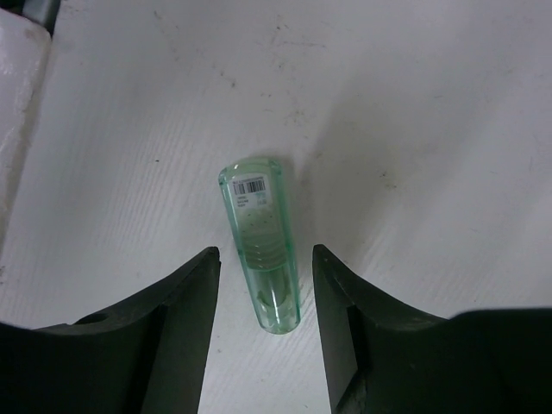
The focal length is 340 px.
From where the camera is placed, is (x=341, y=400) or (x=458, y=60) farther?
(x=458, y=60)

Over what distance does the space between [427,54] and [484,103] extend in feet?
0.103

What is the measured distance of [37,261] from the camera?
174 mm

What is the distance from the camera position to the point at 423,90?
5.54 inches

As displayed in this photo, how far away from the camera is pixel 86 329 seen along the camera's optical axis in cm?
6.3

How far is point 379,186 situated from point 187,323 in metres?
0.100

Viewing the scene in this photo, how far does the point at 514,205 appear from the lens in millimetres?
150

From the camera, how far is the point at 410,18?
0.135 m

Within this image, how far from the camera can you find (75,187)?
6.39 inches

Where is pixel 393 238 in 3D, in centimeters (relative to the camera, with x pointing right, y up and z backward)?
(5.4, -1.3, -15.8)

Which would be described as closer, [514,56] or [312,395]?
[514,56]

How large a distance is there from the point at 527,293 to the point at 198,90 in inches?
7.03

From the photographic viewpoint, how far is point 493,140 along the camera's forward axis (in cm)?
14.4

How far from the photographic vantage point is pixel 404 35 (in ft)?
0.447

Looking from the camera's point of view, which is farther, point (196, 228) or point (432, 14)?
point (196, 228)

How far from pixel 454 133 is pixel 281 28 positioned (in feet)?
0.278

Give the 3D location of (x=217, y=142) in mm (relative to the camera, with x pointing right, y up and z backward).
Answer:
(-27, 30, -152)
